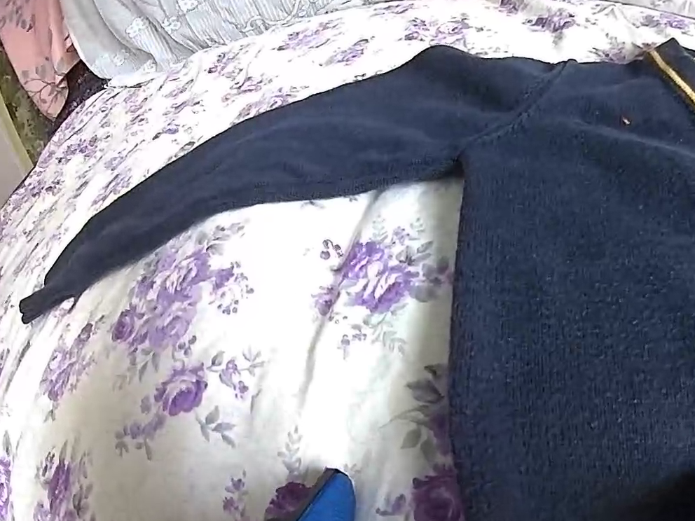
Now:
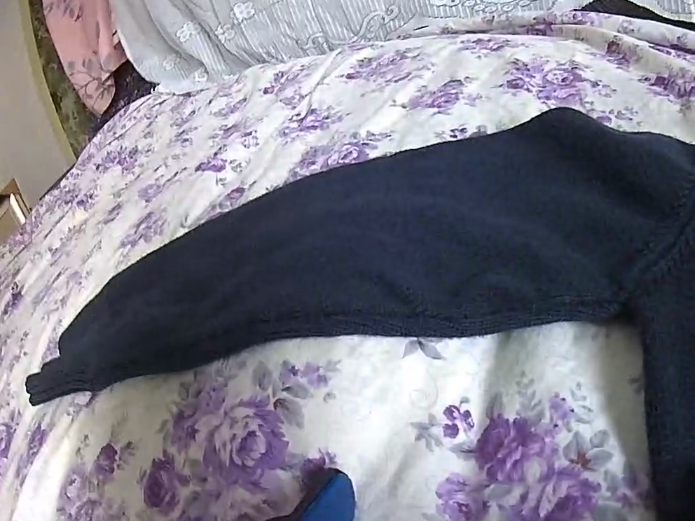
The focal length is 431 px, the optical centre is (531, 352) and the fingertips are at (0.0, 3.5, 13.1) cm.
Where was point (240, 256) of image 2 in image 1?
[189, 176]
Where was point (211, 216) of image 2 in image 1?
[169, 162]
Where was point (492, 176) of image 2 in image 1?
[378, 99]
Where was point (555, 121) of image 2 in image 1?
[430, 55]
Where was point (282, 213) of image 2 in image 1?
[222, 145]
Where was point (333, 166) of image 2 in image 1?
[262, 112]
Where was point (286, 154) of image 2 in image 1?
[227, 112]
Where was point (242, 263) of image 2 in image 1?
[190, 180]
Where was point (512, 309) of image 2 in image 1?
[373, 172]
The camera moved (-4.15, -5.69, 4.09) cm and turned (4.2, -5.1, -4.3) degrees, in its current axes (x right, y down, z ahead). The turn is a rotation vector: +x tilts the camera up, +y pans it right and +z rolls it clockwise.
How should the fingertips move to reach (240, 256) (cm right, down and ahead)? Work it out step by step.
Match in image 1: (189, 176)
Lens distortion: too large to triangulate
Depth by eye ≈ 14.7 cm
Right of the camera ≈ -12.2 cm
Down from the camera ≈ -4.0 cm
From the fingertips = (right, down, depth) − fingertips = (-12.2, -4.0, 14.7) − (0.0, 3.5, 13.1) = (-12.2, -7.5, 1.6) cm
Between the fingers? no
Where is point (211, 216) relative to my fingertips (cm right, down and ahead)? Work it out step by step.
Match in image 1: (169, 162)
Lens distortion: too large to triangulate
Depth by eye ≈ 19.2 cm
Right of the camera ≈ -18.8 cm
Down from the camera ≈ -8.0 cm
From the fingertips = (right, down, depth) − fingertips = (-18.8, -8.0, 19.2) − (0.0, 3.5, 13.1) = (-18.8, -11.5, 6.1) cm
Between the fingers? no
